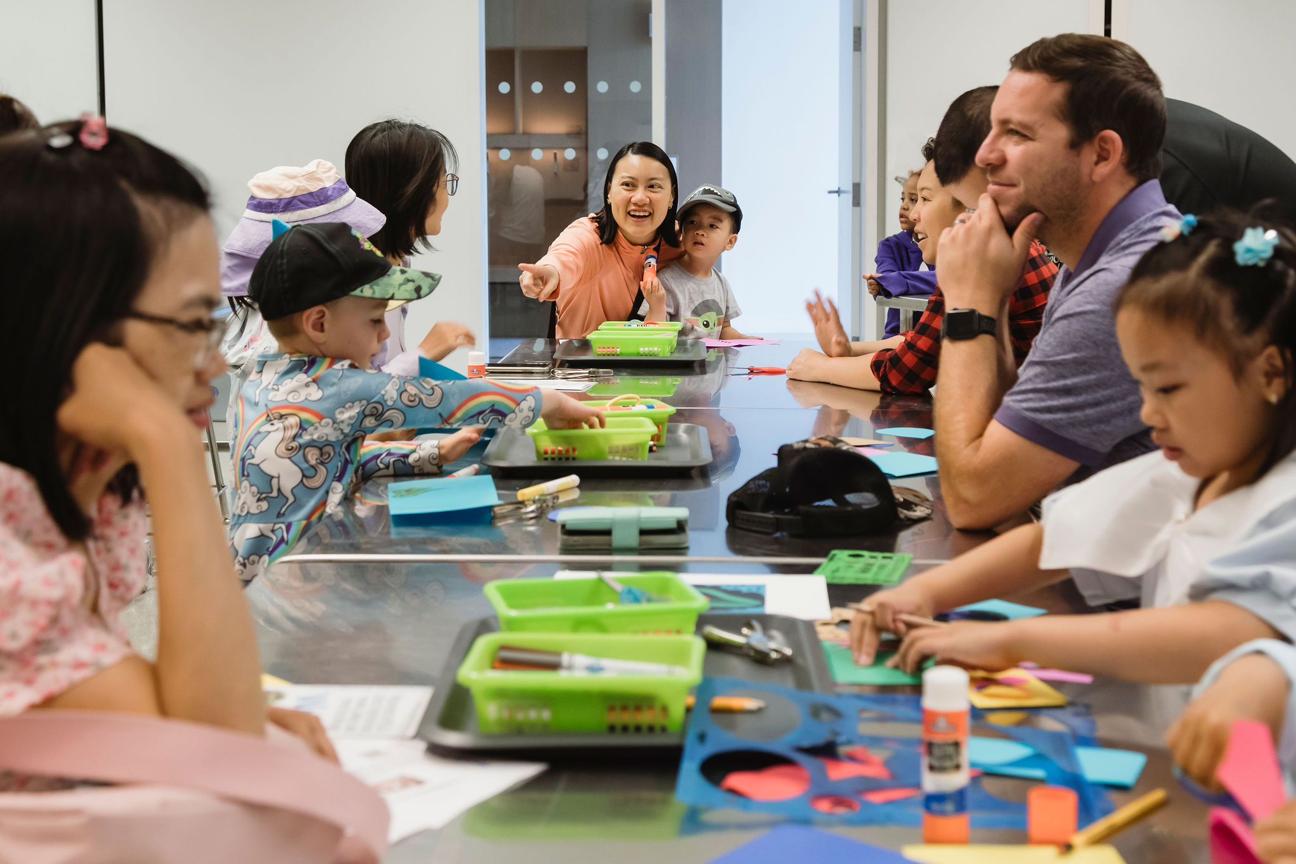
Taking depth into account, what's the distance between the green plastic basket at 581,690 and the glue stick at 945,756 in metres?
0.28 m.
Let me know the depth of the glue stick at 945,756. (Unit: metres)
1.27 m.
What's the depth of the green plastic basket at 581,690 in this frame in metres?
1.35 m.
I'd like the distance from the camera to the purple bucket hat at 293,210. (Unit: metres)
2.77 m.
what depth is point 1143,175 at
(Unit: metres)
2.07 m.
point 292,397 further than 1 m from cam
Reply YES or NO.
YES.
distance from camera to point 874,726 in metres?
1.41 m.
